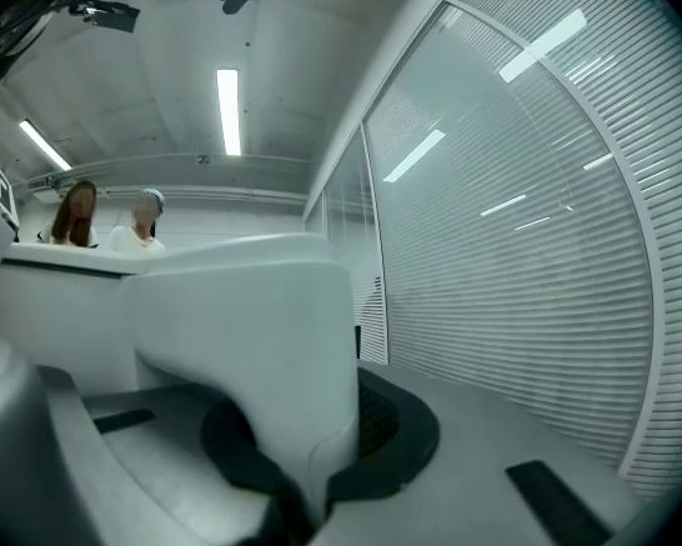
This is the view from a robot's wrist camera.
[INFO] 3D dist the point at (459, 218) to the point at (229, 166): 374 cm.
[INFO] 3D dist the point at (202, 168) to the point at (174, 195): 78 cm.
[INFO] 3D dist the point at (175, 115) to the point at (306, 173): 249 cm.
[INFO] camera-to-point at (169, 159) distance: 225 cm.
